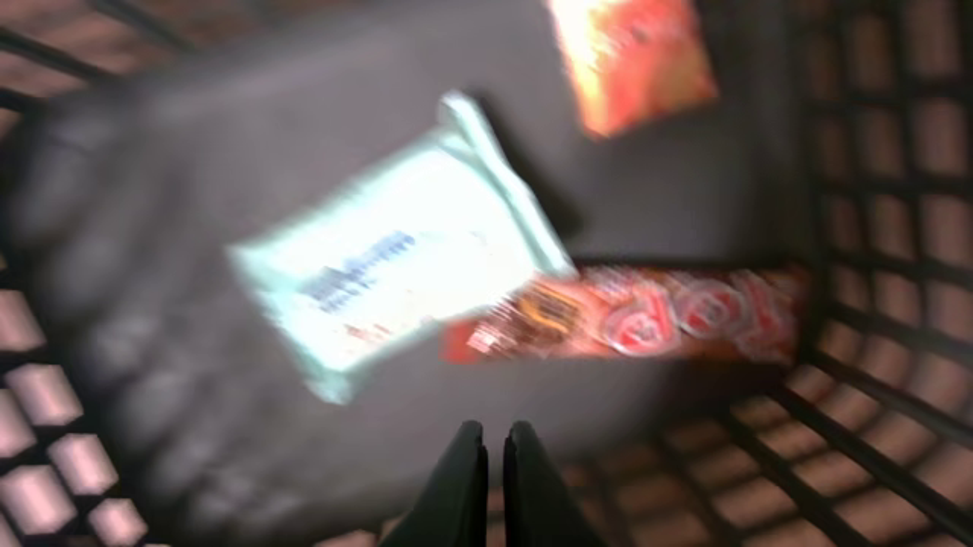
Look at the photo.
the red wrapper at (627,312) tip-to-tip length (millimetres): 154
breadth of the red wrapper at (627,312) (millimetres): 42
estimated depth of the orange packet at (633,52) (millimetres): 203
